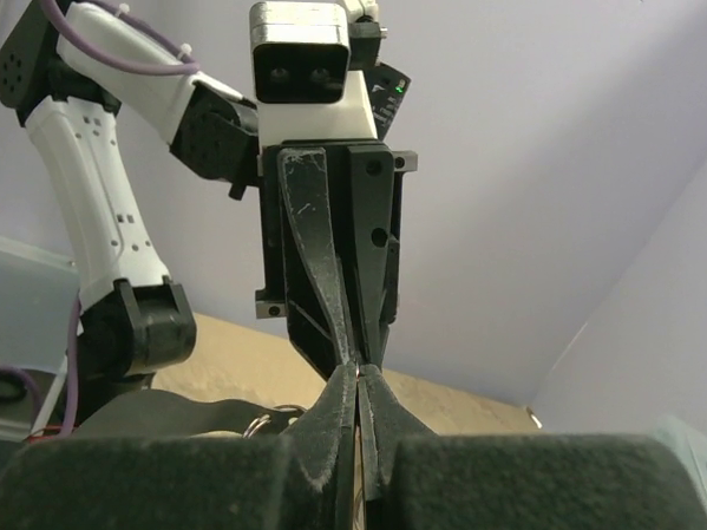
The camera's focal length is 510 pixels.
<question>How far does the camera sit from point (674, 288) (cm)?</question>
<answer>85.2</answer>
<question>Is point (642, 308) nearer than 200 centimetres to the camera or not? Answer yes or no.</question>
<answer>Yes.</answer>
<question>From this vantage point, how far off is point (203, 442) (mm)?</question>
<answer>35</answer>
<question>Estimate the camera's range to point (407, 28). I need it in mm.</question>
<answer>690</answer>
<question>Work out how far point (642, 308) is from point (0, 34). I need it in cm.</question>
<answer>102.4</answer>
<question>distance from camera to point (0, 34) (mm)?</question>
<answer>584</answer>
